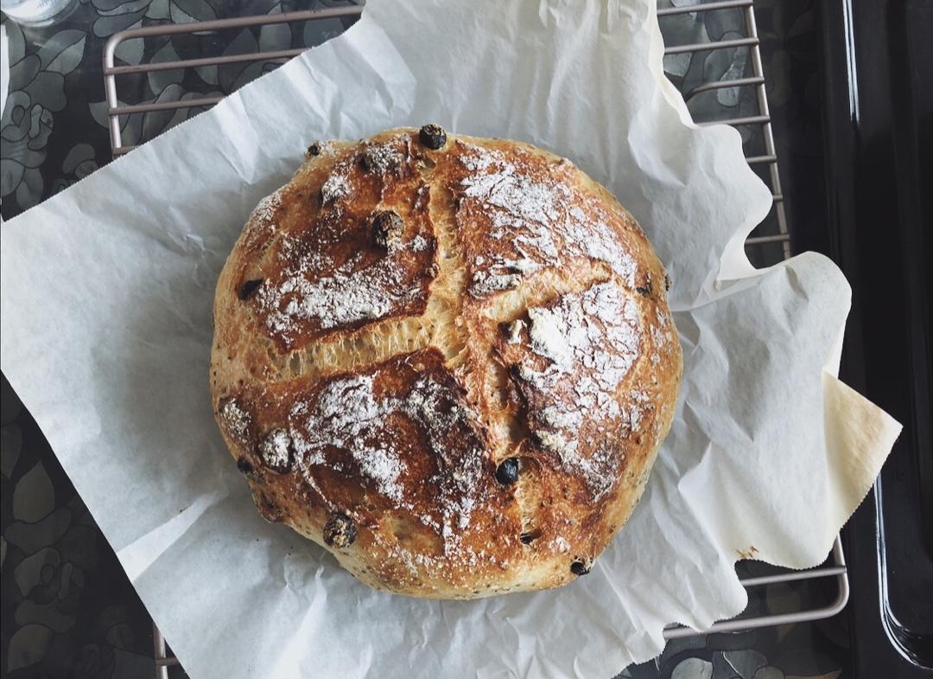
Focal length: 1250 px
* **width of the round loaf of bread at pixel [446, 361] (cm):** 21.2
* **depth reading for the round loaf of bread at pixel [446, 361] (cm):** 54.8
